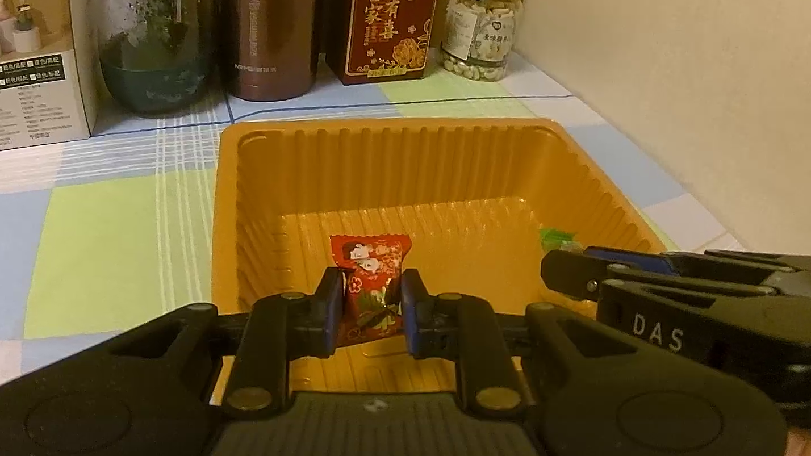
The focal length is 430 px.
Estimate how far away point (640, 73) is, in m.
0.453
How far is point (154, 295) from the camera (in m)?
0.231
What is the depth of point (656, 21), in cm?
41.2
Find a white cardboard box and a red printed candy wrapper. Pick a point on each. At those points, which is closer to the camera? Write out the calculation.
White cardboard box: at (23, 42), depth ≈ 25.2 cm
Red printed candy wrapper: at (372, 287), depth ≈ 14.4 cm
Compare the depths: 14.4 < 25.2
Closer to the camera: red printed candy wrapper
